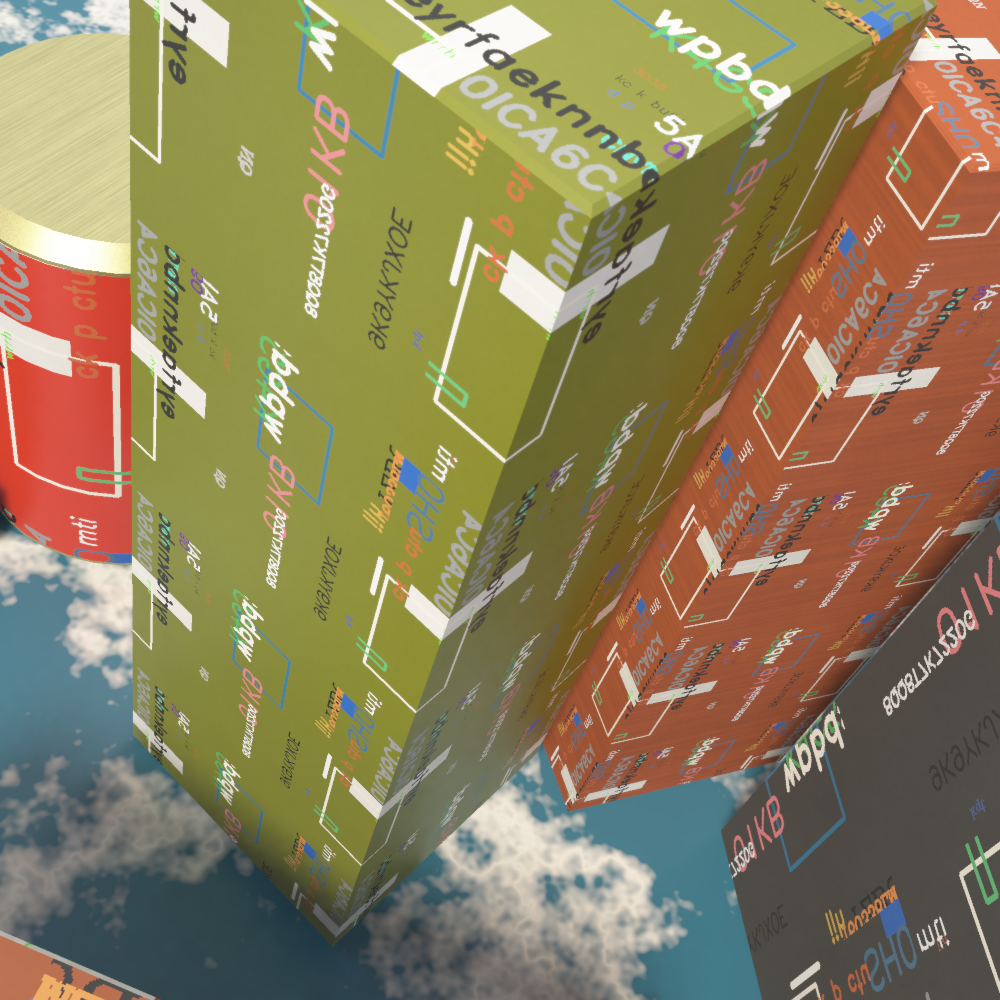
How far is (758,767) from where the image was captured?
343 mm

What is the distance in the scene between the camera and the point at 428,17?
0.138 m

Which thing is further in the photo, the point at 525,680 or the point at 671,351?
the point at 525,680

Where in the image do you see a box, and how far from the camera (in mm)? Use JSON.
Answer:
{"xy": [438, 370], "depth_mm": 155}

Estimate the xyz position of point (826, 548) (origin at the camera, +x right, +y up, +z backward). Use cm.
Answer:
(6.1, -0.9, -24.6)

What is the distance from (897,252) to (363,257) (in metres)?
0.077

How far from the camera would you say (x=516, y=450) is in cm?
15.6

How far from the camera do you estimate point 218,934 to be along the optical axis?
289mm

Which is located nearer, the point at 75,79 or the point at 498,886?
the point at 75,79

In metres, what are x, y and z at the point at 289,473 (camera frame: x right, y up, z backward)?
(-0.031, 0.004, -0.192)

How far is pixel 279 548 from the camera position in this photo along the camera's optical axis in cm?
20.7

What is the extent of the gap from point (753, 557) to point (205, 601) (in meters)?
0.099

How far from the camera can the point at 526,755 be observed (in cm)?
32.0

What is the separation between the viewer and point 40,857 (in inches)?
11.43

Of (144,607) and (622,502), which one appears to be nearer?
(622,502)

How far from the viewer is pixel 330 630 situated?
8.28 inches

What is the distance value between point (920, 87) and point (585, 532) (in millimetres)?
81

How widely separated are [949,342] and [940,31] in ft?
0.147
